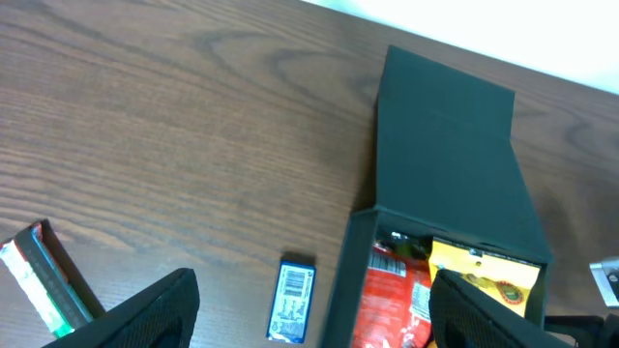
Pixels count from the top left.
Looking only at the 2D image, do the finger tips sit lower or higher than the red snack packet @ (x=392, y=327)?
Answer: The finger tips are higher in the 2D image.
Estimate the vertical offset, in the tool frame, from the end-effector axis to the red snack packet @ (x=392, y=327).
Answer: 8 inches down.
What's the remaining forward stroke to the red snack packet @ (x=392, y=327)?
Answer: Still 5 inches.
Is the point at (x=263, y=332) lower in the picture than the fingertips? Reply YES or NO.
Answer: YES.
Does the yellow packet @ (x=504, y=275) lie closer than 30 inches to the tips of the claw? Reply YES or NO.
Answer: YES
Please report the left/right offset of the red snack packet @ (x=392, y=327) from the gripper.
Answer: Should be 3 inches to the right.
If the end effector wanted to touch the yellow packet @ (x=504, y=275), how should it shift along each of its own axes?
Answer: Move the gripper 8 inches to the right, 7 inches down and 7 inches forward.
